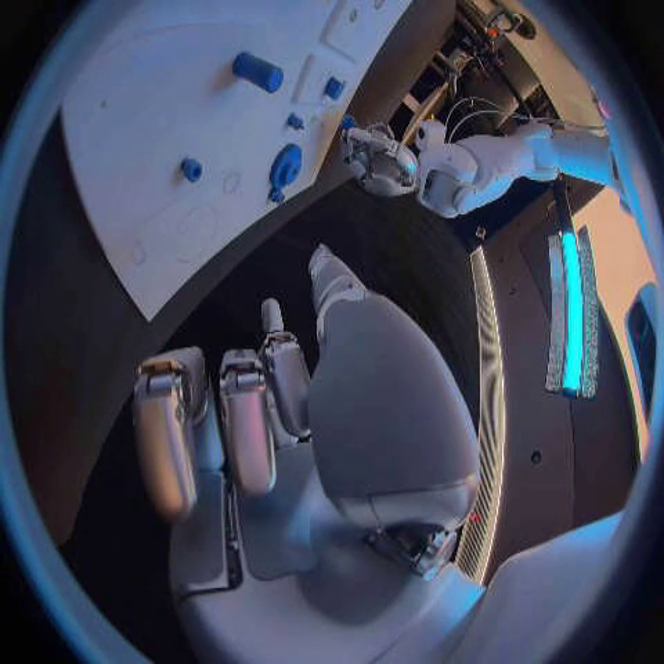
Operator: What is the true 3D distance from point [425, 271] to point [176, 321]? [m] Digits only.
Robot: 1.43
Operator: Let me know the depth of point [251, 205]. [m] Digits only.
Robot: 0.24
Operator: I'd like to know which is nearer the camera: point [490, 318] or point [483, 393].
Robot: point [483, 393]
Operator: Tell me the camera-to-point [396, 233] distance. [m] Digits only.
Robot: 1.21
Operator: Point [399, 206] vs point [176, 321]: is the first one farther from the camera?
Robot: Yes.
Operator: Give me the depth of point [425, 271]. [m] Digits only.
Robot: 1.24
